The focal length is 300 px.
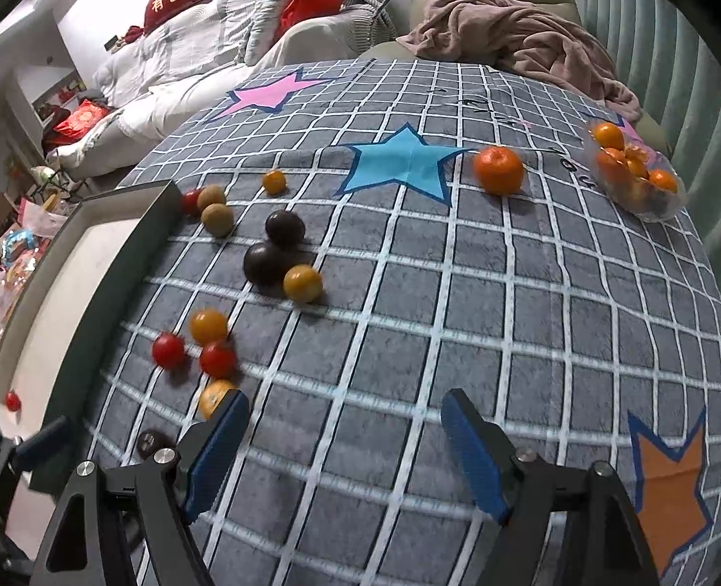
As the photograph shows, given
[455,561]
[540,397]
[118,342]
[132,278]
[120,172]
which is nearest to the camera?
[455,561]

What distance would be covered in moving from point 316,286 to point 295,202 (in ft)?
0.303

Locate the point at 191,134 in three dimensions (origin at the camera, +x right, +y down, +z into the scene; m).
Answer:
(-0.250, -0.248, 0.363)

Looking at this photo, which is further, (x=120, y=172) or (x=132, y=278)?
(x=120, y=172)

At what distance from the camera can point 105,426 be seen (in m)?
0.136

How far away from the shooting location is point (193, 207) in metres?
0.230

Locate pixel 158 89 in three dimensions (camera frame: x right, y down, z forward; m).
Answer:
(-1.160, -1.245, 1.184)

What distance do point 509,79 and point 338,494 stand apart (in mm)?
584

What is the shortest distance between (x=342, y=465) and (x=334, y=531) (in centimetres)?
3.3

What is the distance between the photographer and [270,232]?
18.2cm

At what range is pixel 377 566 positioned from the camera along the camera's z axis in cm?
9.3

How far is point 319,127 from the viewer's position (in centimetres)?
29.6

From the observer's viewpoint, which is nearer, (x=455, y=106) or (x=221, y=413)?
(x=221, y=413)

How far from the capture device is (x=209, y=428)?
0.083 meters

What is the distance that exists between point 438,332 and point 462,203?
10.5cm

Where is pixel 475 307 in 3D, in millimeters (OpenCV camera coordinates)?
(64, 8, 160)

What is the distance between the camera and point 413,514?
0.107 m

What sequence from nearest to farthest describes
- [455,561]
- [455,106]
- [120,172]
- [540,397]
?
[455,561]
[540,397]
[455,106]
[120,172]

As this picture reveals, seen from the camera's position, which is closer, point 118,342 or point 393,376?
point 393,376

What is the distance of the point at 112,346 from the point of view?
6.74 inches

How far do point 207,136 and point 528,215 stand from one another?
15.78 inches

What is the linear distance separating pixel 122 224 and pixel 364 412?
31.9 centimetres

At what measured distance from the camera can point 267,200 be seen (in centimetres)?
23.1
